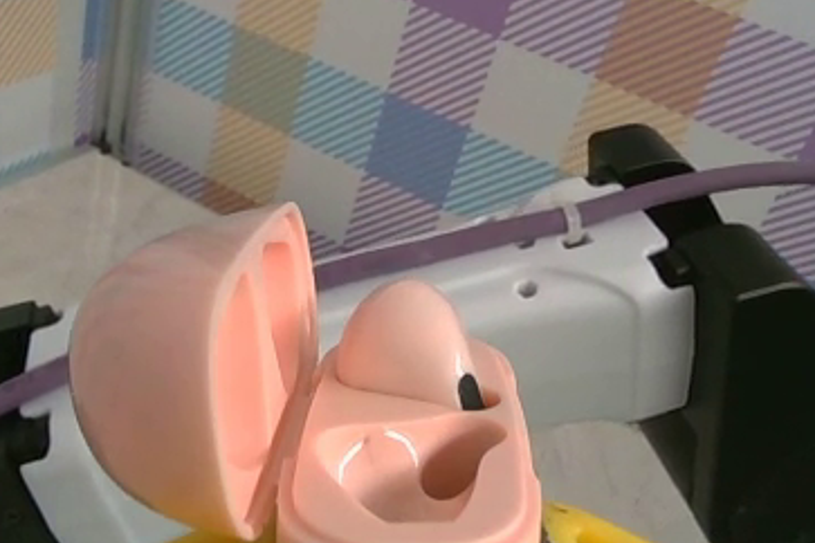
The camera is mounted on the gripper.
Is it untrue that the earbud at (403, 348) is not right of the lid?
yes
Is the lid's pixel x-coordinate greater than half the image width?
no
